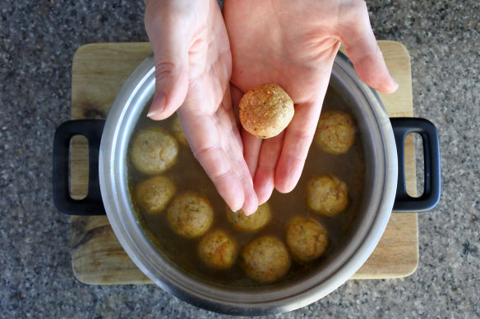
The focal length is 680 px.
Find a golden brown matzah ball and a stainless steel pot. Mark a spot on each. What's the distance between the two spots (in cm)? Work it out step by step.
Golden brown matzah ball: pixel (265, 111), depth ≈ 52.7 cm
Stainless steel pot: pixel (277, 293), depth ≈ 53.7 cm
Offset in the image plane ≈ 14.5 cm
Depth offset = 53.7 − 52.7 = 1.0 cm
Distance = √(offset in the image plane² + depth offset²) = √(14.5² + 1.0²) = 14.5 cm
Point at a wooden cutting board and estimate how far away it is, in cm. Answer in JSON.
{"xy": [98, 230], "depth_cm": 61.1}
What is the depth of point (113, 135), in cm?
53.5
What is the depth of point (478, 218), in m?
0.67
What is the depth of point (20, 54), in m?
0.69
